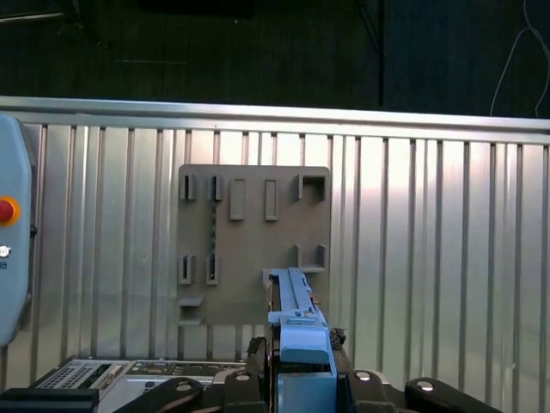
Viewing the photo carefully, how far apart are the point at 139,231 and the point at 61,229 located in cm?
10.6

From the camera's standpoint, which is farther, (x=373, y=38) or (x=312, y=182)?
(x=373, y=38)

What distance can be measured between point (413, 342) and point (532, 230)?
23.8 cm

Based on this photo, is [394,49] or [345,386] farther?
[394,49]

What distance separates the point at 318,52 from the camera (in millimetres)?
1287

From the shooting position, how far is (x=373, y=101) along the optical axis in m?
1.29

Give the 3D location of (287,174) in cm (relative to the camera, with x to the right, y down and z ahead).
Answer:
(1.9, -5.1, 46.6)

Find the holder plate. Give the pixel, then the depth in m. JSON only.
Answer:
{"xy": [253, 245], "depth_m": 0.463}

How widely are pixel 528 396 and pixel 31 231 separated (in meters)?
0.72

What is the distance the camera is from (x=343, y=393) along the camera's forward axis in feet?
0.37

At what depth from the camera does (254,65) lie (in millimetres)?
1277

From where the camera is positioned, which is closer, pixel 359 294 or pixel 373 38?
pixel 359 294

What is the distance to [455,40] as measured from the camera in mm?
1322

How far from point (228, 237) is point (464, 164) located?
352mm

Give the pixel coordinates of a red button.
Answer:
(9,211)

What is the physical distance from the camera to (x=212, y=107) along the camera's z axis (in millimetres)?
472

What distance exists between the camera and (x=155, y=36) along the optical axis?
1.26 meters

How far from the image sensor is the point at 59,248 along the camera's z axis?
1.510 feet

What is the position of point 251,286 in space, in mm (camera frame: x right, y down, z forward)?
(-30, 102, 464)
